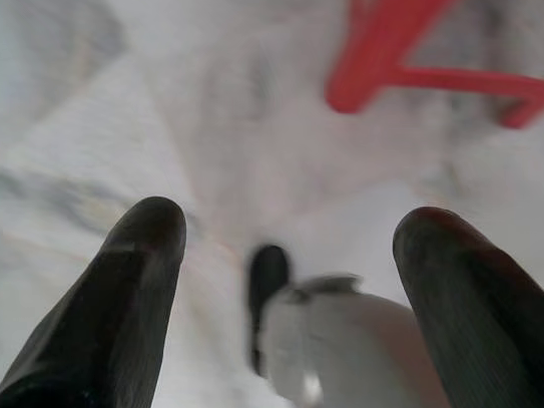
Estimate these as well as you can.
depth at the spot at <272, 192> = 25.7 in.
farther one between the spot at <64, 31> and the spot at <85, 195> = The spot at <64, 31>.
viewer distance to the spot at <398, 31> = 17.9 in.
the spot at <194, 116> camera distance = 26.3 in.
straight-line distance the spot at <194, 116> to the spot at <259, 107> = 4.3 in.
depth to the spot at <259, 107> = 26.7 in.
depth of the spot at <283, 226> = 25.5 in.
